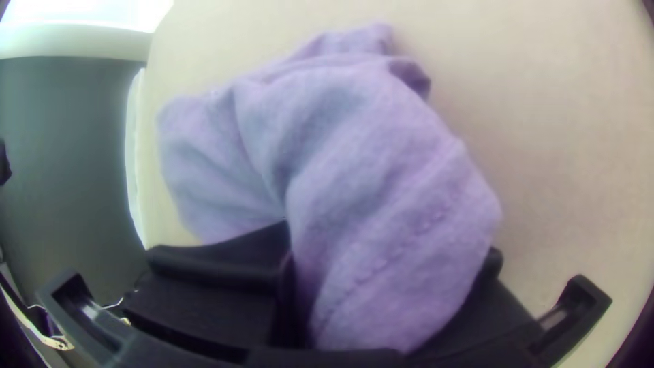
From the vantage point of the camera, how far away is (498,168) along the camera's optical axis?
8.4 centimetres

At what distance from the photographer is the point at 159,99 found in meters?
0.348

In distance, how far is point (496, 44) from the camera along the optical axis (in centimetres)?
8.0

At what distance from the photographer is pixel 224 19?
20.9 cm

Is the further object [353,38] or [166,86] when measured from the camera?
[166,86]

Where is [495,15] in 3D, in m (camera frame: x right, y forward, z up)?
(0.083, 0.077, 0.070)

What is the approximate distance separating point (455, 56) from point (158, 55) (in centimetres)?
56.3

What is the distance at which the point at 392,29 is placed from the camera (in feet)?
0.359

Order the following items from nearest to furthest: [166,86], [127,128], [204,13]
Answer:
[204,13] → [166,86] → [127,128]

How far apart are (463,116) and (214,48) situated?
9.66 inches

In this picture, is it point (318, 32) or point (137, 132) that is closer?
point (318, 32)

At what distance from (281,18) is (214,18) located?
137 millimetres

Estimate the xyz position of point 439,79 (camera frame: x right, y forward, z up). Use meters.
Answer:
(0.053, 0.098, 0.037)

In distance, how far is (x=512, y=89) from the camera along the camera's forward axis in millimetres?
78

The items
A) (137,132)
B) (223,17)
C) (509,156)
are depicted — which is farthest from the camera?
(137,132)

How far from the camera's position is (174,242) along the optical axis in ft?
1.078

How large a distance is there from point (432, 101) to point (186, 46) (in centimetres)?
34.2

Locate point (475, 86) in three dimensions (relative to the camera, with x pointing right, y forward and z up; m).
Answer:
(0.068, 0.089, 0.032)

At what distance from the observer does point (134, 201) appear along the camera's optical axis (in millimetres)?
729

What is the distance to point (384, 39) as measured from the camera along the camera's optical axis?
3.94 inches

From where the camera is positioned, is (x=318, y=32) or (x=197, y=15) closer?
(x=318, y=32)

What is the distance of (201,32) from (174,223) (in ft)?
0.968

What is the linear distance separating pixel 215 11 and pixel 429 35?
0.847ft
